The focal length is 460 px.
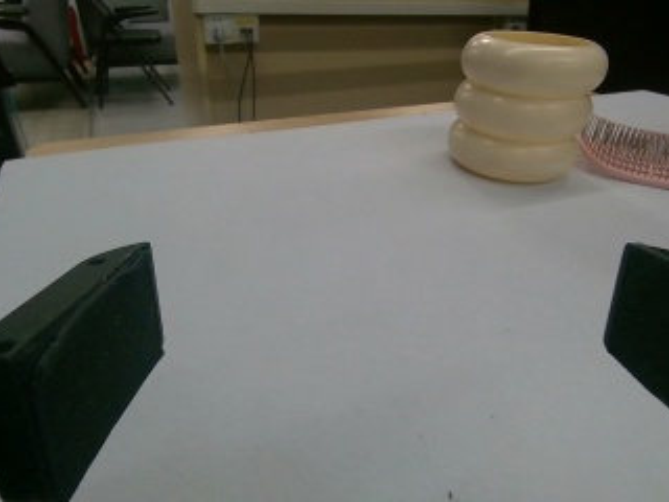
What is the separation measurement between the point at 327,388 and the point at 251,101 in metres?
1.53

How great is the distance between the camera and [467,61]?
0.34 m

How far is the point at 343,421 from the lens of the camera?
16.8 centimetres

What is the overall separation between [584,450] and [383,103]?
1755mm

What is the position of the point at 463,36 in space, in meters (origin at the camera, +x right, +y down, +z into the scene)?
(0.503, -0.840, 1.771)

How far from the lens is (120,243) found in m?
0.27

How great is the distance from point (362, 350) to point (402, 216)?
13.1 centimetres

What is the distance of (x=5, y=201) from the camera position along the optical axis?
308 mm

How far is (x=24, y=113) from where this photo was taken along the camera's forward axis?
282.8 centimetres

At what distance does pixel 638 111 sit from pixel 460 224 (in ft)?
1.38

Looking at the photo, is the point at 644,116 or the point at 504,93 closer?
the point at 504,93

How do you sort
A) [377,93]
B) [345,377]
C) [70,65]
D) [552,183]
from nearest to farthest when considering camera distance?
[345,377]
[552,183]
[377,93]
[70,65]

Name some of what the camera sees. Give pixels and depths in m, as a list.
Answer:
- cup (529,103): 0.320 m

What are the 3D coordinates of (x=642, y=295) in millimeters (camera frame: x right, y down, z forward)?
(63, 9, 91)

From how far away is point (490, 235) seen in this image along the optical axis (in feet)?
0.95

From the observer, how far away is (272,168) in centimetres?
37.2

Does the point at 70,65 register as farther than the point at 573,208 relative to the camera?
Yes

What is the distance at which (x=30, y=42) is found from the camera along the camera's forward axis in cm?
280.9
